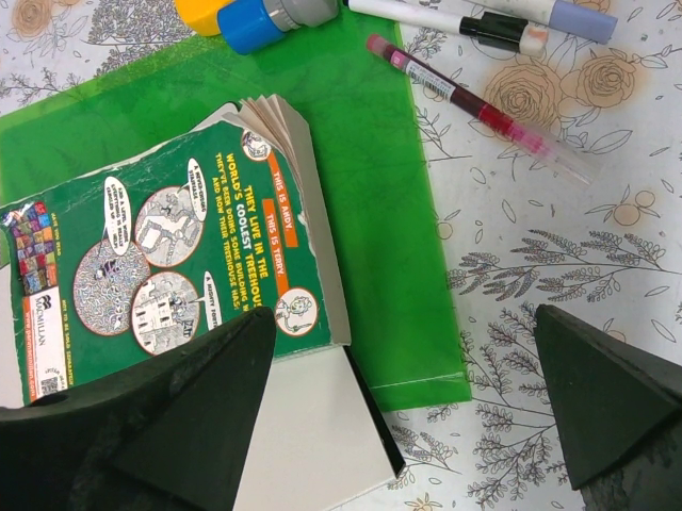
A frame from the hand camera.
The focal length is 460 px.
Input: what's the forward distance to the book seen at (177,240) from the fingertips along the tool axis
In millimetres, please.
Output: 85mm
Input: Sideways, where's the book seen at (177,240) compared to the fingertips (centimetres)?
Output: 12cm left
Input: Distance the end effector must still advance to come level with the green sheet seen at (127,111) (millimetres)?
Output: 194mm
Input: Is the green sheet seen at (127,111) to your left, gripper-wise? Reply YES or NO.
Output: YES
